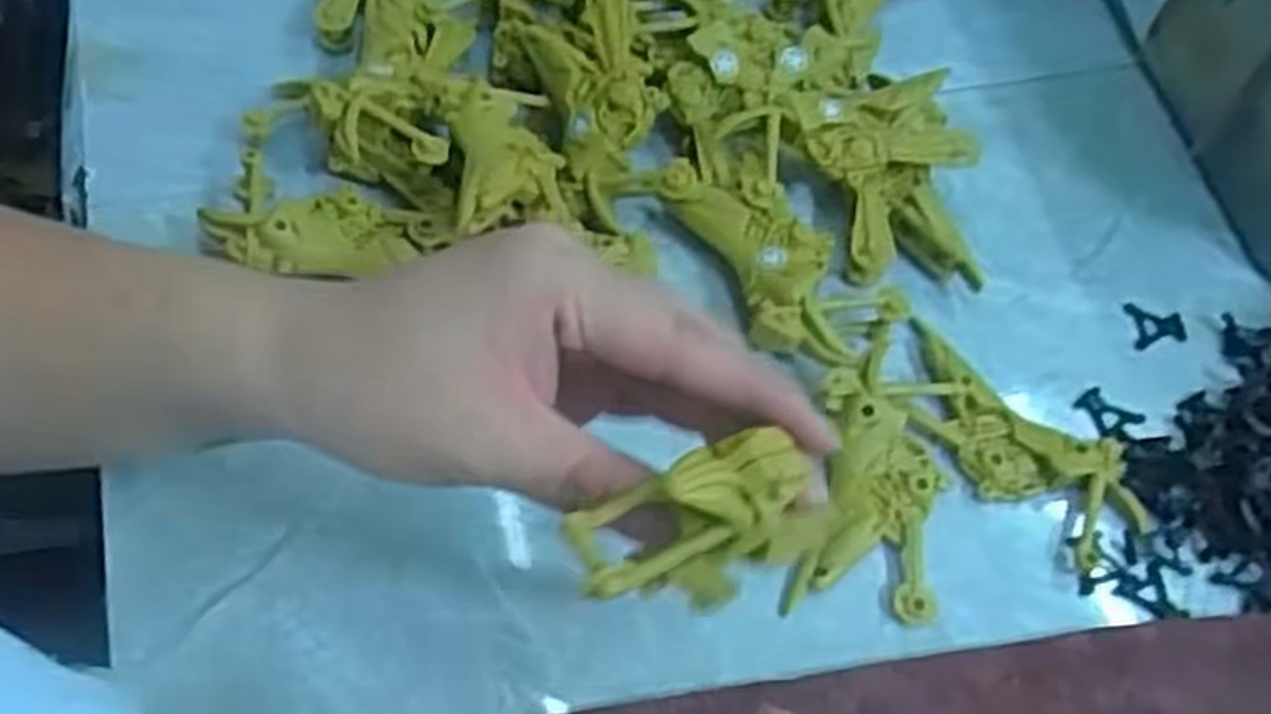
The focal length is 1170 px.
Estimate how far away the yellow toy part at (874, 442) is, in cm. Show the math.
Endpoints: (884, 297), (843, 577)
Physical size ≈ 9.8 cm
Apparent size = sqrt((884 - 843)^2 + (577 - 297)^2) = 283 px
Depth = focal length * physical size / apparent size = 1170 * 9.8 / 283 = 40.5 cm
